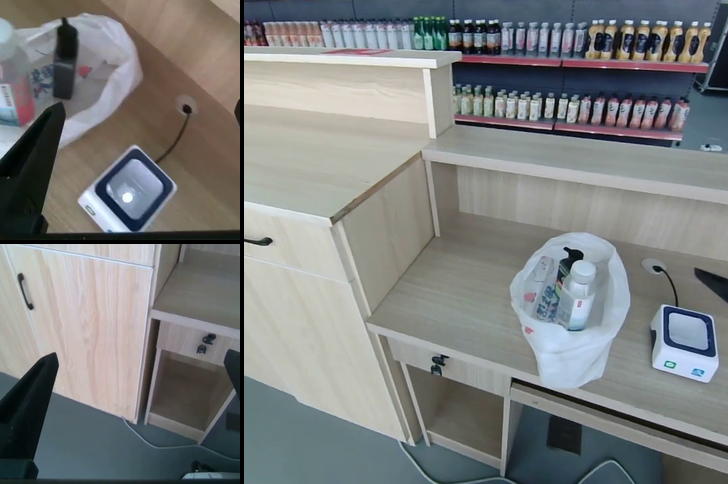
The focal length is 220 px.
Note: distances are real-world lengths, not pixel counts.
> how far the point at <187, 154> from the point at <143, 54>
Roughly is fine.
Around 26 cm.
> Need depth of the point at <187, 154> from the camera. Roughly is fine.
Approximately 43 cm.
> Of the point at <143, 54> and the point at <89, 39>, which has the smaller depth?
Should be the point at <89, 39>.
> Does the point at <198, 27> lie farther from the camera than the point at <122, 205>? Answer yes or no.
yes
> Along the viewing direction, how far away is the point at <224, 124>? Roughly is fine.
I'd estimate 49 cm.
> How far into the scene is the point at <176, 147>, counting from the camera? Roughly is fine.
Somewhere near 44 cm.
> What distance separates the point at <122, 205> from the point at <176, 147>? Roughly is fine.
Around 18 cm, point to point.
